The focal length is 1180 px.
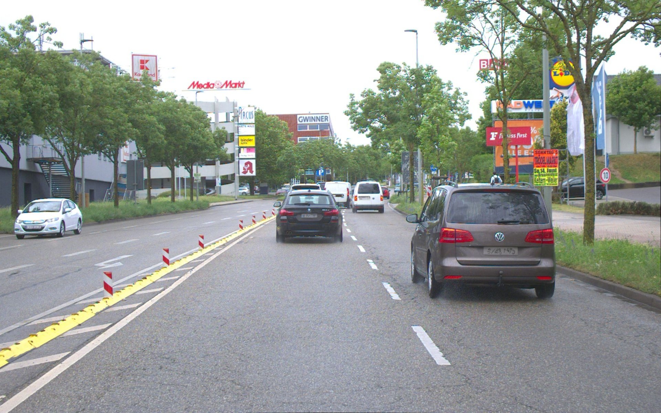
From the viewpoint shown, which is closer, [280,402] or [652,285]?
[280,402]

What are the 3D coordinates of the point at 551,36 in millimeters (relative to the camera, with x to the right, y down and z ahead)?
(4915, -3625, 25979)

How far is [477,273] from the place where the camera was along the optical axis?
15.2 meters

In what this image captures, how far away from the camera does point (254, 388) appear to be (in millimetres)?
9307

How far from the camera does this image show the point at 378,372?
10007mm

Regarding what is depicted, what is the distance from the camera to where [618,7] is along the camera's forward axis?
2524 centimetres

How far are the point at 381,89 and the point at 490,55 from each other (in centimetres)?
3869

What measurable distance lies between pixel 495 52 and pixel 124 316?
20.1m

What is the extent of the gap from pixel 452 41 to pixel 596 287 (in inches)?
598

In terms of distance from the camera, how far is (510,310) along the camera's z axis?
1502 centimetres

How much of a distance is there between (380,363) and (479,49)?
80.1 ft

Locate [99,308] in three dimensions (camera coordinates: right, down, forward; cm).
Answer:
(-282, 130, 1453)

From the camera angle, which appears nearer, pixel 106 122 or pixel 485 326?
pixel 485 326

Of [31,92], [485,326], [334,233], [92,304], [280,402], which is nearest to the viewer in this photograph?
[280,402]

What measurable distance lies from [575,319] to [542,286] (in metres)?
1.10

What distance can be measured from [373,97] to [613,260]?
51.3 metres

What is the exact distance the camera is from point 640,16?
22031 millimetres

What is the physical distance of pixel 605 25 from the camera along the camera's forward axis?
76.9 ft

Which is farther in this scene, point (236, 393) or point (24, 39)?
point (24, 39)

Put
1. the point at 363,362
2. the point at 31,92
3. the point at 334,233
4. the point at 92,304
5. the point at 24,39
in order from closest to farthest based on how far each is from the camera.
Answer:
the point at 363,362
the point at 92,304
the point at 334,233
the point at 31,92
the point at 24,39

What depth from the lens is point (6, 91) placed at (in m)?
44.8

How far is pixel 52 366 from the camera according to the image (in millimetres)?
10455

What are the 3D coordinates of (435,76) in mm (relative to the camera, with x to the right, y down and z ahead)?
(5620, -6522, 61746)
